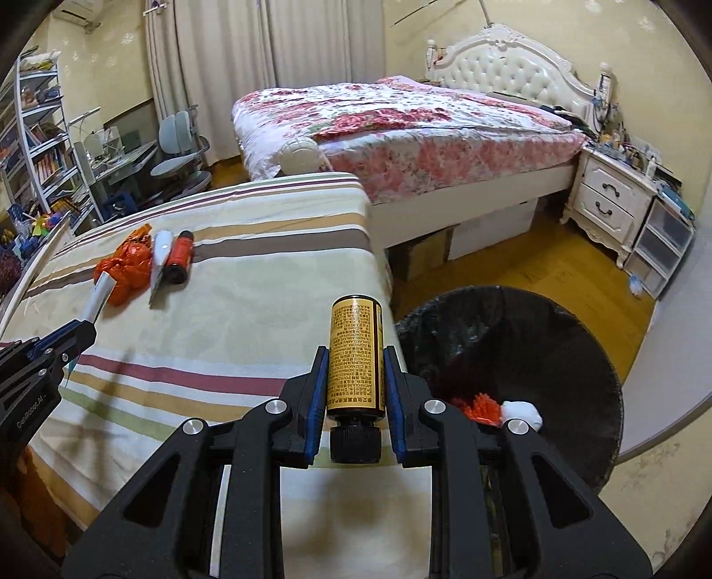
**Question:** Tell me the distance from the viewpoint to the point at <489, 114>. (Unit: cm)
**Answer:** 87.1

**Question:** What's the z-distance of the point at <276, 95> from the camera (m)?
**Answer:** 1.541

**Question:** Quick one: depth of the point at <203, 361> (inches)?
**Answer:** 6.5

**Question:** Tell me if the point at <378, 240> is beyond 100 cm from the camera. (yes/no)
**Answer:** No.

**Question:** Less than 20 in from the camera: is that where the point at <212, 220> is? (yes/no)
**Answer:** Yes.

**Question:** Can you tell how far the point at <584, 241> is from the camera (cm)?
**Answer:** 128.0

